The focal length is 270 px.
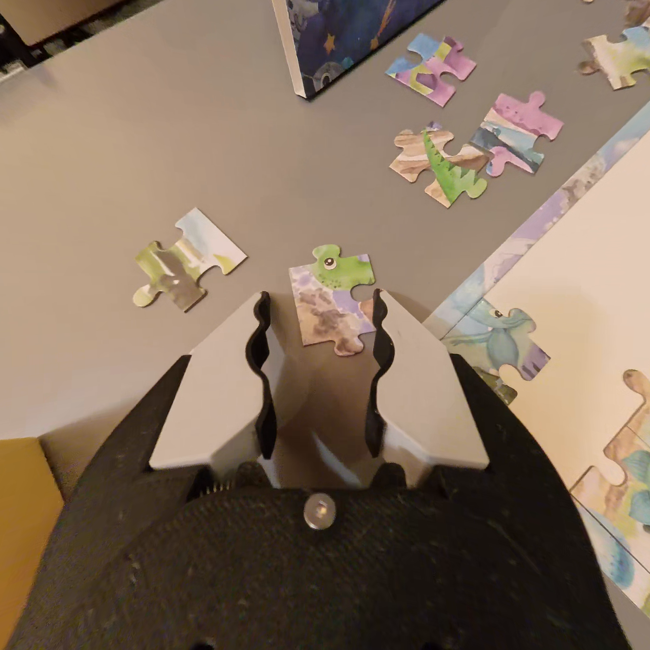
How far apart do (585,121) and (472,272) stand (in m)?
0.14

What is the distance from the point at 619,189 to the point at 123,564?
27.8 centimetres

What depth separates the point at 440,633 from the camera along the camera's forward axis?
38mm

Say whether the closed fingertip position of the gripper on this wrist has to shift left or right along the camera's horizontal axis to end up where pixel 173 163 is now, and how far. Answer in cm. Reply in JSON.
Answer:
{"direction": "left", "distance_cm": 9.4}

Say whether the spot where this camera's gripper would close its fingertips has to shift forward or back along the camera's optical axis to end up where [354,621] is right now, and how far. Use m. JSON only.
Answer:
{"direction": "back", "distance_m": 0.114}

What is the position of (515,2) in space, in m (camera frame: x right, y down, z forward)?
(0.141, -0.238, 0.201)

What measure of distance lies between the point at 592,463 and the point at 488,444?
0.411 ft

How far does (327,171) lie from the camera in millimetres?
170

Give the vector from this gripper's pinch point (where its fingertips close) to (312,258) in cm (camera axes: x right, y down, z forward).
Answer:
(-0.7, -2.4, 0.6)

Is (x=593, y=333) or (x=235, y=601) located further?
(x=593, y=333)

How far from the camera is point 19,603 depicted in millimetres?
93

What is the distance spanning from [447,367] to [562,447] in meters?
0.11

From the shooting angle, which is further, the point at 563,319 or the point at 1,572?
the point at 563,319

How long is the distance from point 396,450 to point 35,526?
0.497ft

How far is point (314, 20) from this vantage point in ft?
0.50

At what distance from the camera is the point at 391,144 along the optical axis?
17.5 centimetres

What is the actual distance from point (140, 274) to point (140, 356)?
1.83 inches

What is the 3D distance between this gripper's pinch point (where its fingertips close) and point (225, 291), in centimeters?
5.6

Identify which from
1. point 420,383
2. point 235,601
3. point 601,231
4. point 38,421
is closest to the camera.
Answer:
point 235,601

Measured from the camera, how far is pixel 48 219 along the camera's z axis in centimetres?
16.0

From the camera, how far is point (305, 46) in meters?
0.16

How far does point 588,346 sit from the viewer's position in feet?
0.49

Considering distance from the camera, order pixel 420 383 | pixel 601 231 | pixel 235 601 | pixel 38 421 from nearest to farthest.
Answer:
1. pixel 235 601
2. pixel 420 383
3. pixel 38 421
4. pixel 601 231

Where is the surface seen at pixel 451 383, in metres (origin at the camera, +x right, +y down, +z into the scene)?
(0.038, 0.018, 0.083)

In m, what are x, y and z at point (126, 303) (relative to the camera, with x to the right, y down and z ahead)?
(-0.110, -0.012, 0.151)

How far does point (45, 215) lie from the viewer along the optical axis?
0.16 metres

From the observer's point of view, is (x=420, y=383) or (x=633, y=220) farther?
(x=633, y=220)
